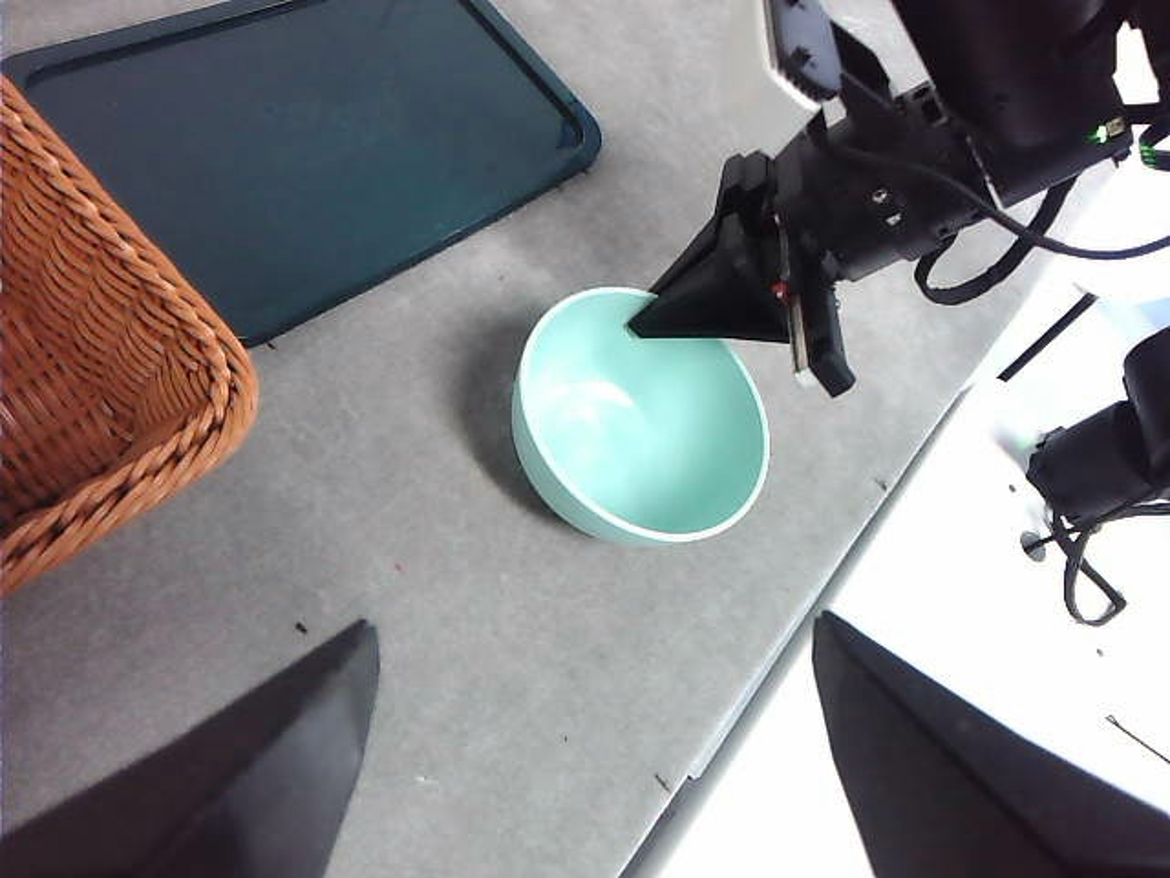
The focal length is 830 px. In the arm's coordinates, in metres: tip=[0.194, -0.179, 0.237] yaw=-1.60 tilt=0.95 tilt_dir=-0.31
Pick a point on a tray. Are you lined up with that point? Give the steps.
Tray: at (311, 147)
Spot straight below the gripper: (387, 821)
Gap right in the image: about -0.077 m
Gap up in the image: about 0.295 m
Image right, in the arm's axes = (cos(yaw), sin(yaw)) = (cos(-1.60), sin(-1.60)) = (-0.029, -1.000)
Image up, in the arm's axes = (-sin(yaw), cos(yaw)) = (1.000, -0.029)
Move = gap right * image right + gap up * image up = -0.077 * (-0.029, -1.000) + 0.295 * (1.000, -0.029) = (0.297, 0.068) m
New position = tip + move = (0.194, -0.179) + (0.297, 0.068) = (0.491, -0.111) m
Distance to move = sqrt(0.297^2 + 0.068^2) = 0.305 m
Lined up (within 0.02 m)? 0.305 >= 0.02, so no
